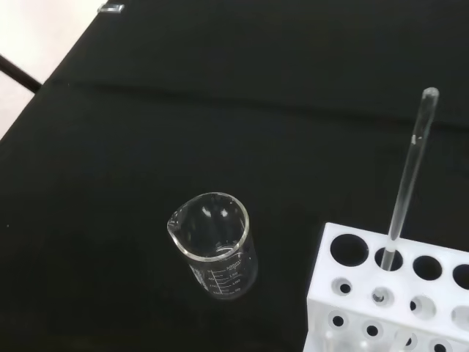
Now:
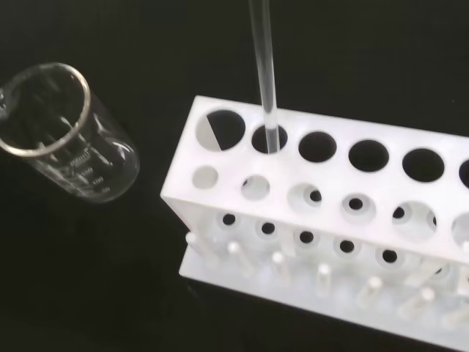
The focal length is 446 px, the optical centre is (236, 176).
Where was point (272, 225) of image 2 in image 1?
[376, 328]
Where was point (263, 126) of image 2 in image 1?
[382, 249]
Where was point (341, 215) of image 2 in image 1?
[453, 322]
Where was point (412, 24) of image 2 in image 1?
out of view
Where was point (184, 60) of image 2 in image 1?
[289, 187]
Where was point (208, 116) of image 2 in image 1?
[336, 238]
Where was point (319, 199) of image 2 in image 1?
[413, 309]
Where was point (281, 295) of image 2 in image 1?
out of view
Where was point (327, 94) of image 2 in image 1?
[410, 222]
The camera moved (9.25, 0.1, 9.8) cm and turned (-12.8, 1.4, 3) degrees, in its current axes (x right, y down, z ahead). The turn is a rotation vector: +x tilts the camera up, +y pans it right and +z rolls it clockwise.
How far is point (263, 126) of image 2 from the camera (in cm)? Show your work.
Match in image 1: (382, 249)
Lens distortion: small
Without the rotation = (382, 249) rotated by (12.8, -1.4, -3) degrees = (370, 141)
Parallax in x = 370 − 263 = 107 px
Pixels from centre = 370 − 236 = 134 px
Depth = (focal length × move right − pixels from centre × move ahead) ÷ parallax = (446 × 9.25 − 134 × 9.8) ÷ 107 = (4125.5 − 1313.2) ÷ 107 = 2812.3 ÷ 107 = 26.3 cm
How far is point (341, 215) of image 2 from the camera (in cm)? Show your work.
Match in image 1: (453, 322)
Lens distortion: small
Without the rotation = (453, 322) rotated by (12.8, -1.4, -3) degrees = (435, 206)
Parallax in x = 435 − 341 = 94 px
Pixels from centre = 435 − 236 = 199 px
Depth = (focal length × move right − pixels from centre × move ahead) ÷ parallax = (446 × 9.25 − 199 × 9.8) ÷ 94 = (4125.5 − 1950.2) ÷ 94 = 2175.3 ÷ 94 = 23.1 cm
